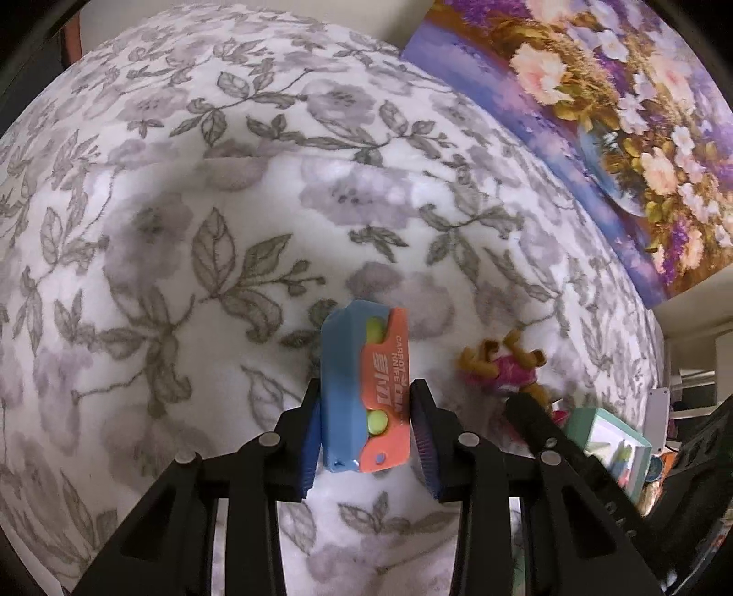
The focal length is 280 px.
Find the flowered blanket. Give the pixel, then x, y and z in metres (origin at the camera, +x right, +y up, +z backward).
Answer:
(183,229), at (-0.102, 0.048, -0.130)

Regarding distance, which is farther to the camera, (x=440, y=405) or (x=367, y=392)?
(x=440, y=405)

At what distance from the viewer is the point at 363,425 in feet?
0.343

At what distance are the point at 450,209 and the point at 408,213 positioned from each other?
0.036m

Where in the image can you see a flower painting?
(619, 115)

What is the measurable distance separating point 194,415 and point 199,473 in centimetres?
6.7

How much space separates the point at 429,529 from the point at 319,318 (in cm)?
14.9

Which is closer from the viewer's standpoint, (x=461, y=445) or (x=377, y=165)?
(x=461, y=445)

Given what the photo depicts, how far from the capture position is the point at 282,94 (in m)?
0.171

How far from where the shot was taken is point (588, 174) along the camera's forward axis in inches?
9.82

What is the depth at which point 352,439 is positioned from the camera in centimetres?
10.2

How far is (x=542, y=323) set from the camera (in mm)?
199

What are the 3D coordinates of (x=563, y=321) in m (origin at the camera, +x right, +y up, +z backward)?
(0.181, -0.006, -0.211)

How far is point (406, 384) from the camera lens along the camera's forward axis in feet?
0.387

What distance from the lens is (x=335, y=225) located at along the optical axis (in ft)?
0.524

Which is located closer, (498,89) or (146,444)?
(146,444)

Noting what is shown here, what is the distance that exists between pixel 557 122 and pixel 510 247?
21.3cm

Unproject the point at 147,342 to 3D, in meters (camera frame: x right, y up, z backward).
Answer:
(-0.112, -0.014, -0.113)

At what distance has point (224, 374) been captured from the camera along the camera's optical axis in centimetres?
12.4
